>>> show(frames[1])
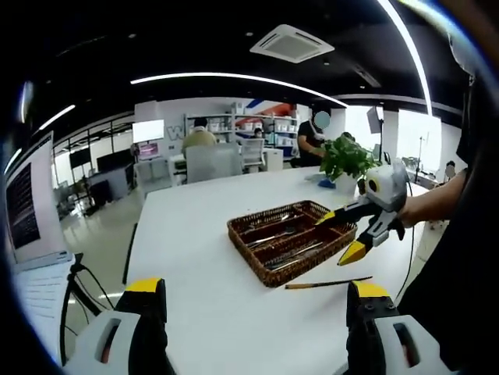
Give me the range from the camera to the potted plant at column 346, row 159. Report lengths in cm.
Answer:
77.0
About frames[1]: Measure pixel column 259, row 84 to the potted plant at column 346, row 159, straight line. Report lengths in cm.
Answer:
469.1
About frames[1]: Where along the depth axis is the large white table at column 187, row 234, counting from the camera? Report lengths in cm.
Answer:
51.8
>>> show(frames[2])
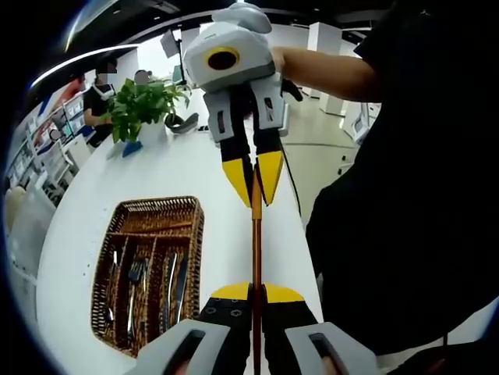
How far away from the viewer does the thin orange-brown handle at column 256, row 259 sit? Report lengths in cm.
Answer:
12.4
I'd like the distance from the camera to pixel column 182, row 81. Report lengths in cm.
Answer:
145.5
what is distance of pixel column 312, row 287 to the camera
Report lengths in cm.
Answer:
27.7
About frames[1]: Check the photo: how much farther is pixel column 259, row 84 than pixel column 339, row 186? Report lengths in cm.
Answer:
311.0
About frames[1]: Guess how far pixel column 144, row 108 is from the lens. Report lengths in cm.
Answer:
326.4
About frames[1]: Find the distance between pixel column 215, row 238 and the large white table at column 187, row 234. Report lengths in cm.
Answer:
10.6
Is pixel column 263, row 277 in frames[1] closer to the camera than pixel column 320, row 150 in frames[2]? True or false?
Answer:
True.
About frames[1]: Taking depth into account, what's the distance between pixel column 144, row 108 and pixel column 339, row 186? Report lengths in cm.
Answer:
511.6
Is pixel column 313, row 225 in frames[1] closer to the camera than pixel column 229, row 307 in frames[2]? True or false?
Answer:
False.
